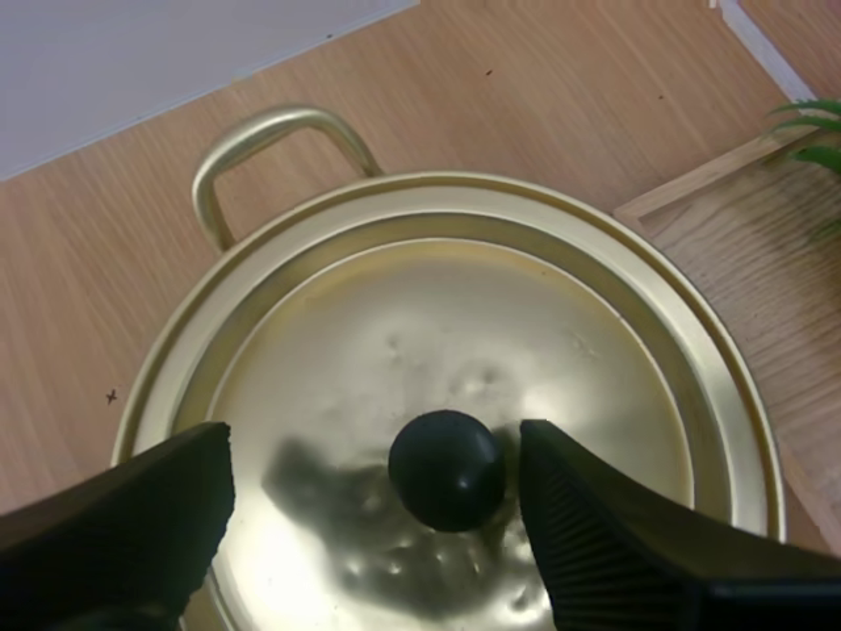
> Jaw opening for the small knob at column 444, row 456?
Looks like 2.5 centimetres.
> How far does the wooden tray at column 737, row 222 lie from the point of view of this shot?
It's about 22.2 centimetres away.
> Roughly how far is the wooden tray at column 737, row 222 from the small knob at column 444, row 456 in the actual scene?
About 19.0 centimetres.
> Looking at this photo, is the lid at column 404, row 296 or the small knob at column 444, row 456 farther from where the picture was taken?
The lid.
